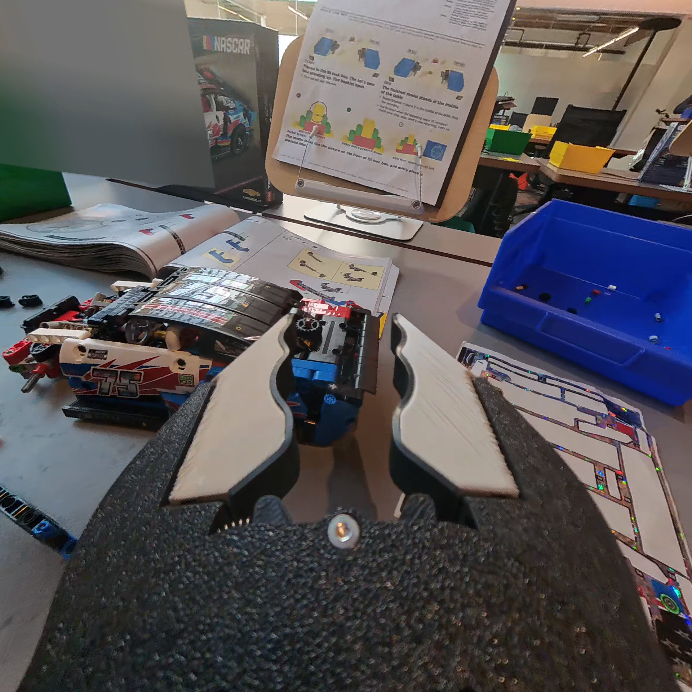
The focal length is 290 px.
<question>Tell me the distance from the viewpoint to pixel <665, 67>. Give it in cm.</question>
<answer>approximately 424.6 cm</answer>
<question>Please compute the straight-line distance between the lego car at pixel <180, 337> and pixel <372, 6>. Give it in cm.</question>
<answer>approximately 59.6 cm</answer>
<question>For this image, determine the depth of pixel <239, 514>. Give it in cm.</question>
<answer>approximately 6.4 cm</answer>
<question>Compared with the lego car at pixel <180, 337>, is pixel <663, 345> closer to the camera? Answer yes or no.</question>
<answer>no</answer>
